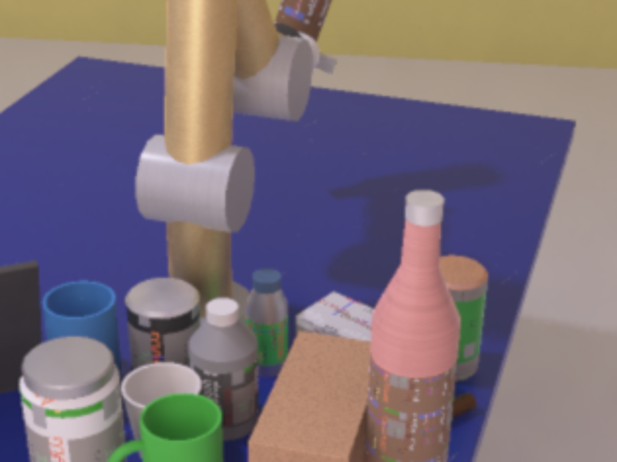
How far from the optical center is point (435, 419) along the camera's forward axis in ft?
3.357

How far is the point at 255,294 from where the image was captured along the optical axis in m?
1.214

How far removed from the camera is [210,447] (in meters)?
1.020

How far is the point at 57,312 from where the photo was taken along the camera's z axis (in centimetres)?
119.4

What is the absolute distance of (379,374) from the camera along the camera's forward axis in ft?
3.324

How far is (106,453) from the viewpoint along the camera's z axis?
40.64 inches

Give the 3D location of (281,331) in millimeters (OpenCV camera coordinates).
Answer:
(-29, 106, 1228)

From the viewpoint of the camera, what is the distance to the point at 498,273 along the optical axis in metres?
1.448

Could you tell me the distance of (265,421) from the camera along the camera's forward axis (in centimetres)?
103.5

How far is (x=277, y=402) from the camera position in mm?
1060
